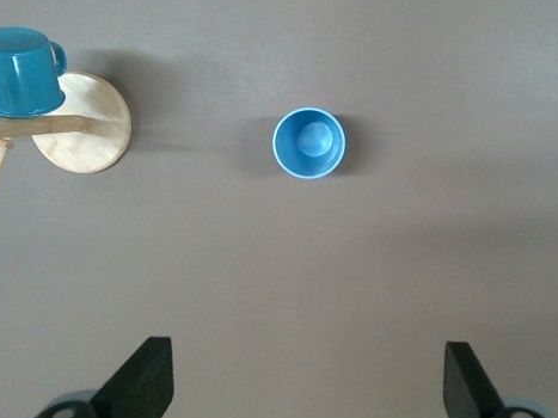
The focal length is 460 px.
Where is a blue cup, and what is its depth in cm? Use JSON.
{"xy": [19, 65], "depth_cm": 44.5}
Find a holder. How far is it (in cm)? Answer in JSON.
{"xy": [84, 136], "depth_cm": 59.8}
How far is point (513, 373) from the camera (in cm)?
66.8
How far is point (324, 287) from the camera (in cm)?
64.7
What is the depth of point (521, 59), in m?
0.59
